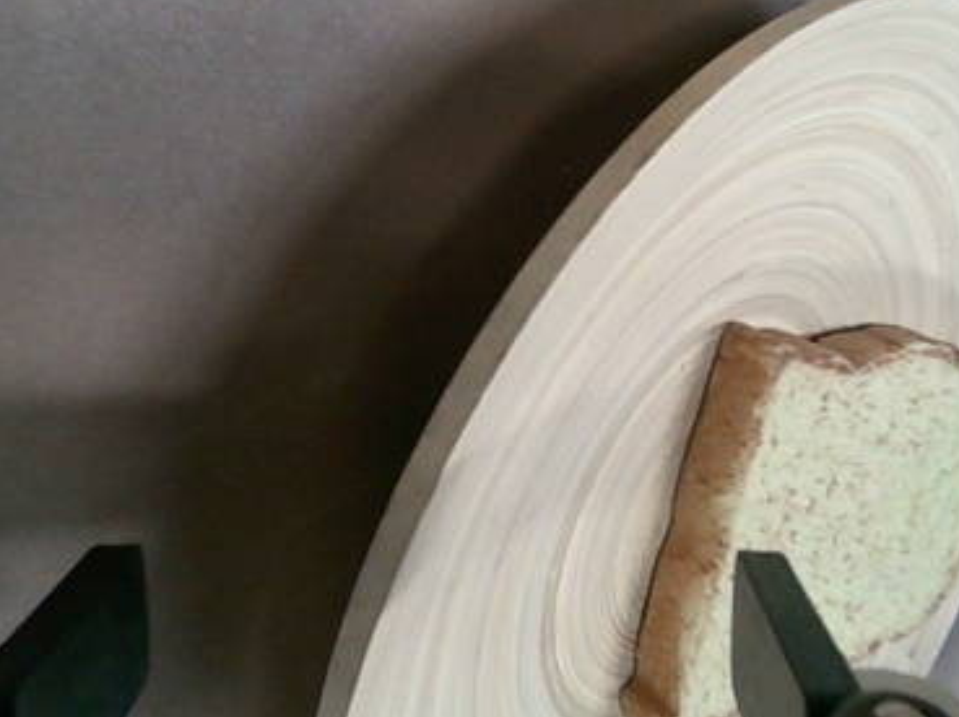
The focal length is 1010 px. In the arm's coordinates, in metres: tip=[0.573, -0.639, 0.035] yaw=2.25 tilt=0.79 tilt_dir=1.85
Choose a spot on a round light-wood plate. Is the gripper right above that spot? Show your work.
Round light-wood plate: pixel (853, 167)
Spot straight below the gripper: (413, 590)
Gap right in the image ≈ 0.149 m
Gap up in the image ≈ 0.039 m
Image right, in the arm's axes = (cos(yaw), sin(yaw)) = (cos(2.25), sin(2.25)) = (-0.628, 0.778)
Image up, in the arm's axes = (-sin(yaw), cos(yaw)) = (-0.778, -0.628)
Move = gap right * image right + gap up * image up = 0.149 * (-0.628, 0.778) + 0.039 * (-0.778, -0.628) = (-0.124, 0.091) m
Target = tip + move = (0.573, -0.639) + (-0.124, 0.091) = (0.449, -0.548) m
Distance to move = sqrt((-0.124)^2 + 0.091^2) = 0.154 m
Lined up (within 0.02 m)? 0.154 >= 0.02, so no
